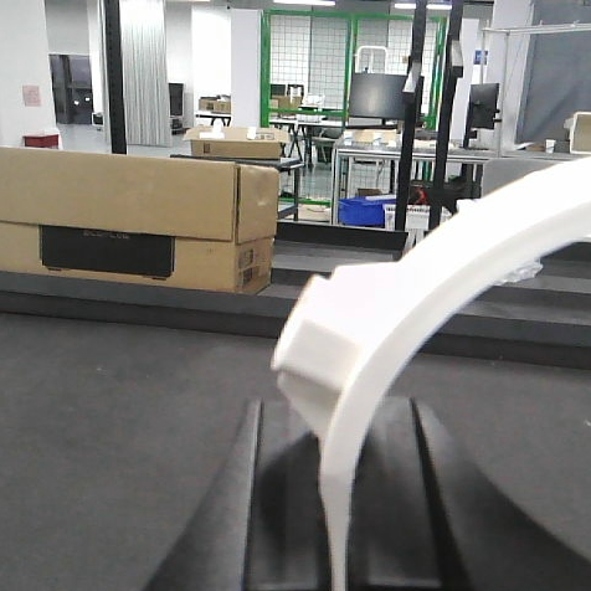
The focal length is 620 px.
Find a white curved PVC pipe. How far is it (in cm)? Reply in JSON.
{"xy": [355, 325], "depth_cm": 8.4}
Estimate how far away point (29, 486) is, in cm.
66.2
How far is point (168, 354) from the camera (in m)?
0.970
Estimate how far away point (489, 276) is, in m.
0.084
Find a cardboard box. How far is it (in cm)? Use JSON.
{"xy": [190, 224], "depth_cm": 102.5}
